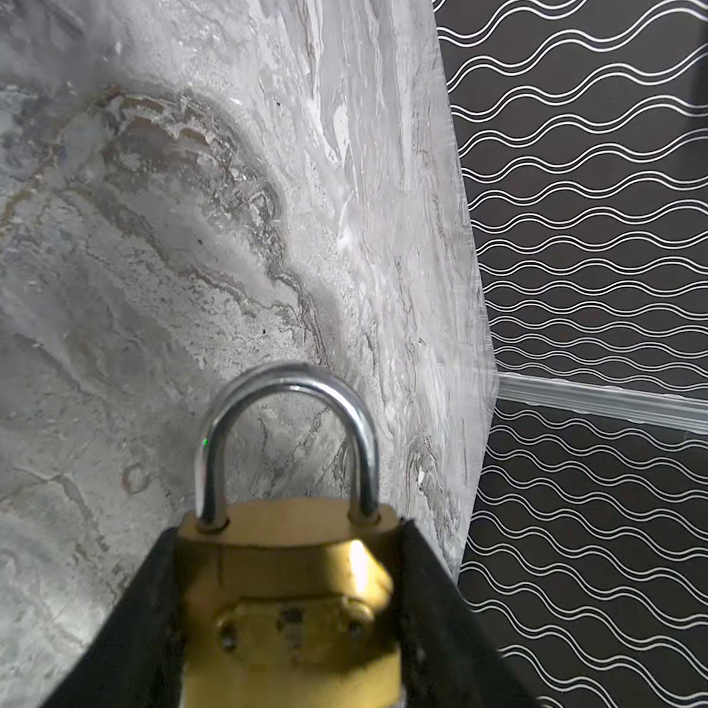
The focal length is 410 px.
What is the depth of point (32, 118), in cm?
13.2
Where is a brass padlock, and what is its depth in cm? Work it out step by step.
Pixel: (288, 569)
Edges: (177, 536), (399, 536)
Span in pixels = 399 - 177 = 222 px
True span ≈ 4.5 cm
Depth = focal length × true span / span in pixels = 410 × 4.5 / 222 = 8.3 cm
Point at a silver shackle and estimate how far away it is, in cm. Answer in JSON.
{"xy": [280, 377], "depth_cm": 8.5}
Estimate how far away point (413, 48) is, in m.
0.366
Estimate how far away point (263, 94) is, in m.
0.215
